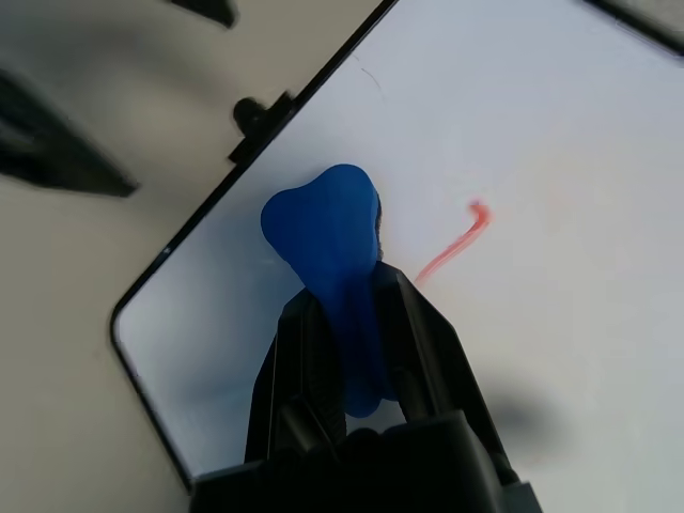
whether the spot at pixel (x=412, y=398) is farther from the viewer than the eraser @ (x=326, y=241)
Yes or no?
No.
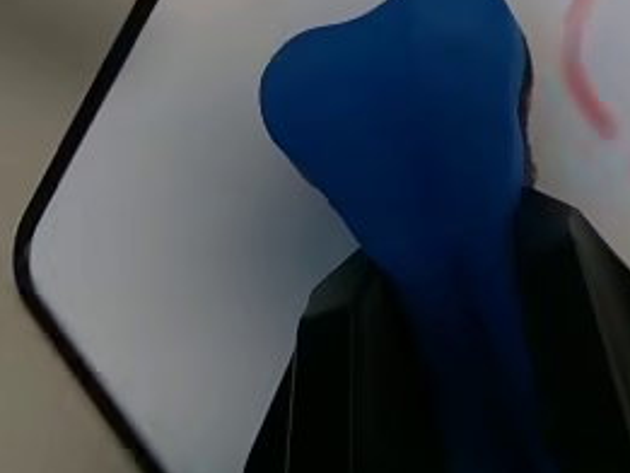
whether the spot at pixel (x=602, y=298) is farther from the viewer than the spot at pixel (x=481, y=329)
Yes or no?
No.
